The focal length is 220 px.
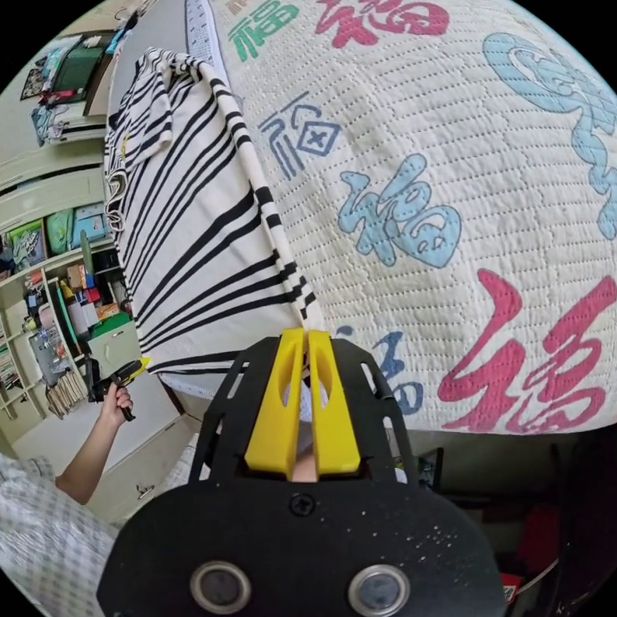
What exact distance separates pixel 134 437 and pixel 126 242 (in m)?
3.00

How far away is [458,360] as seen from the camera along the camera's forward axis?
0.16 m

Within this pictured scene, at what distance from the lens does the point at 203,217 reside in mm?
246

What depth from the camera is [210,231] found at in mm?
247

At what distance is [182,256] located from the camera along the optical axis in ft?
0.97

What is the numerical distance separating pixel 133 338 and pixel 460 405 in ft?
8.52

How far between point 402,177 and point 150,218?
405mm

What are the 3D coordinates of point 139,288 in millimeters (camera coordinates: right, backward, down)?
(-418, -453, -62)

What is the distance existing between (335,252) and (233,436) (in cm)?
17.0

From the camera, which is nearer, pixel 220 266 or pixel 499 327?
pixel 499 327

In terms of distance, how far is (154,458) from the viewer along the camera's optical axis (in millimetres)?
1901

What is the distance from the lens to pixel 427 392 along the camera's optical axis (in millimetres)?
183

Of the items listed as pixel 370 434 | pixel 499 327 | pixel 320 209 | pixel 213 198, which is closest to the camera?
pixel 370 434

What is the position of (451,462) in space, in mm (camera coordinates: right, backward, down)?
(758, -807, 773)

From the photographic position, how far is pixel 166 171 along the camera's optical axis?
0.861ft

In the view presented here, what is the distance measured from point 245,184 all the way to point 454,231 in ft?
0.64

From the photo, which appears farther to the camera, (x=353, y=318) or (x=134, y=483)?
(x=134, y=483)

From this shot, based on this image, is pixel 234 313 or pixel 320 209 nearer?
pixel 320 209

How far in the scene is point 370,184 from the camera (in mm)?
156

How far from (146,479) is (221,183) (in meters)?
2.97

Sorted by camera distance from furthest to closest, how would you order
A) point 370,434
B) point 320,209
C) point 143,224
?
point 143,224
point 320,209
point 370,434

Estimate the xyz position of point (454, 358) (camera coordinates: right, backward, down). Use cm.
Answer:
(12.6, -16.0, 3.9)

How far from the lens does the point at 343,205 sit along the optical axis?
17.3 centimetres
